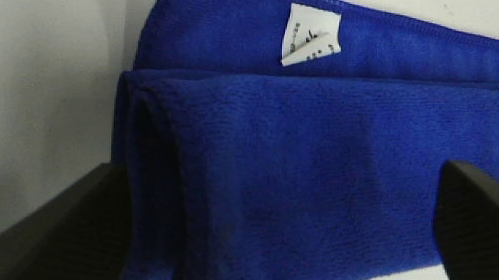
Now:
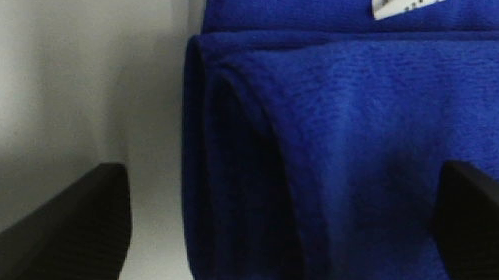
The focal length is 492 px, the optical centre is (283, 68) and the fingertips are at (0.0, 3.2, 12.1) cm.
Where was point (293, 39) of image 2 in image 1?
[206, 74]
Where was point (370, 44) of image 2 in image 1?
[265, 77]
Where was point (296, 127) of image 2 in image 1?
[190, 126]
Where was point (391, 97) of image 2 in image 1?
[278, 115]
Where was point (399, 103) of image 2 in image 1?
[285, 121]
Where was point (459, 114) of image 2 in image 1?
[339, 135]
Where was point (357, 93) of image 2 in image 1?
[247, 110]
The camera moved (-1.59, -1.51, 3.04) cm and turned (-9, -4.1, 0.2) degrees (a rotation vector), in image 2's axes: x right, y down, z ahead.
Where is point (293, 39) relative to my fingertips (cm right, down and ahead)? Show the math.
Same point in image 1: (206, 74)
Lens distortion: small
With the camera's turn undone = (206, 74) rotated by (9, 4.1, -0.2) degrees = (241, -3)
Parallax in x = 241 - 293 = -52 px
Pixels from centre = 241 - 283 = -42 px
Depth = (focal length * move right - pixels from centre * move ahead) / parallax = (492 * (-1.59) - (-42) * 3.04) / (-52) = (-782.28 - (-127.68)) / (-52) = -654.6 / (-52) = 12.6 cm
Right of the camera = (x - centre x) * depth / focal length = (293 - 283) * 12.6 / 492 = 0.3 cm
Down from the camera = (y - centre y) * depth / focal length = (39 - 68) * 12.6 / 492 = -0.7 cm
From the fingertips = (right, down, depth) - fingertips = (0.3, -0.7, 12.6) - (0.0, 3.2, 12.1) = (0.3, -3.9, 0.5) cm
Is that point where the fingertips would close? no
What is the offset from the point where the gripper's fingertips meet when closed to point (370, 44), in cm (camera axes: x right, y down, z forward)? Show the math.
Same point in image 1: (265, 77)
Lens distortion: small
With the camera's turn undone = (265, 77) rotated by (9, 4.1, -0.2) degrees = (300, -1)
Parallax in x = 300 - 370 = -70 px
Pixels from centre = 300 - 283 = 17 px
Depth = (focal length * move right - pixels from centre * move ahead) / parallax = (492 * (-1.59) - 17 * 3.04) / (-70) = (-782.28 - 51.68) / (-70) = -833.96 / (-70) = 11.9 cm
Right of the camera = (x - centre x) * depth / focal length = (370 - 283) * 11.9 / 492 = 2.1 cm
Down from the camera = (y - centre y) * depth / focal length = (44 - 68) * 11.9 / 492 = -0.6 cm
From the fingertips = (right, down, depth) - fingertips = (2.1, -0.6, 11.9) - (0.0, 3.2, 12.1) = (2.1, -3.8, -0.2) cm
Is that point where the fingertips would close? no
